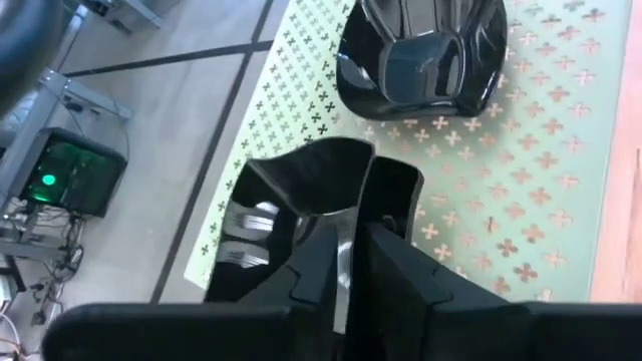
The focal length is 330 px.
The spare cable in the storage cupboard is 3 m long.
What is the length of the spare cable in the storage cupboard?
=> 3 m.
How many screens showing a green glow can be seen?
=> There is one screen with a green glow.
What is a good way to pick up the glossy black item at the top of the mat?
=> Grip its rim gently.
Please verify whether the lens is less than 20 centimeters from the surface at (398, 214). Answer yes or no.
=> Yes.
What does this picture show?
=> A gripper hovers over a table with a pale green, cross-patterned mat and glossy black dish-like items, with a screen and cables off to the left.
